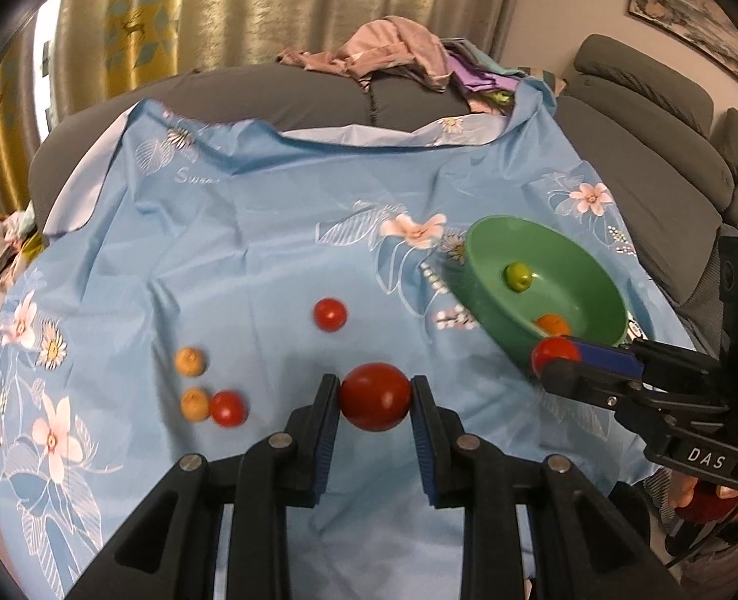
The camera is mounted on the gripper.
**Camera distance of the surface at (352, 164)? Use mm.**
538mm or so.

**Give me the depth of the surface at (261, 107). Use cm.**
The depth is 45.6cm.

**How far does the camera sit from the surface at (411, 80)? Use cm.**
Approximately 56.8cm.

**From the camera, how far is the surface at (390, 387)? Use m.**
Depth: 0.105m.

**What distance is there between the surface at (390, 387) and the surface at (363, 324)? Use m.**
That's roughly 0.188m.

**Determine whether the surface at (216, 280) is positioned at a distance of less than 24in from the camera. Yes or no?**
yes

